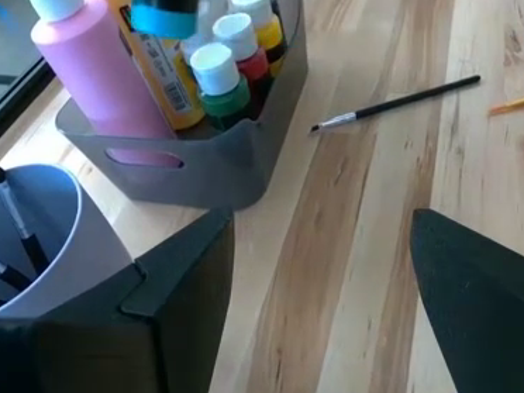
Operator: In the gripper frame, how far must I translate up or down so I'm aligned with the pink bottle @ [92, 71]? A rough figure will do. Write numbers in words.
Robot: Up by one centimetre.
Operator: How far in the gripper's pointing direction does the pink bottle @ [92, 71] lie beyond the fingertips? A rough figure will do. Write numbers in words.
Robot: Eighteen centimetres.
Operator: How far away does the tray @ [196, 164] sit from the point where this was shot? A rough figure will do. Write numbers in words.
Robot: Twenty-nine centimetres.
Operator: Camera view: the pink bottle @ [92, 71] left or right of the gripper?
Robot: Left.
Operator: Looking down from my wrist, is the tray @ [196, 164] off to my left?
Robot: Yes.
